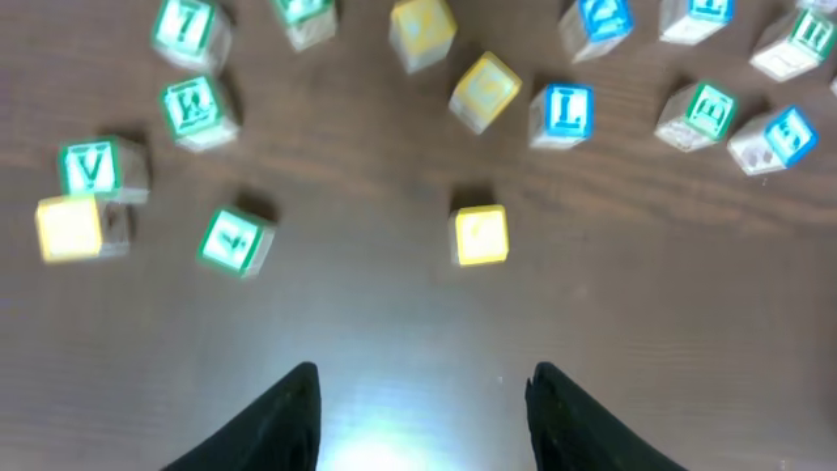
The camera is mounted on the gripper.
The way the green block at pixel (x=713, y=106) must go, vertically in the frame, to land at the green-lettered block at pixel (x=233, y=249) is down.
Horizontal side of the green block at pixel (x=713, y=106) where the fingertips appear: left
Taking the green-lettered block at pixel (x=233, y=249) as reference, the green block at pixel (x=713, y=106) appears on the right side in the photo.
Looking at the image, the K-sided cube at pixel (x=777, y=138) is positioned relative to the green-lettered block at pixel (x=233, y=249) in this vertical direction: up.
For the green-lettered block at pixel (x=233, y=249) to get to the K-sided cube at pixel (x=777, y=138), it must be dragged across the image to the right.
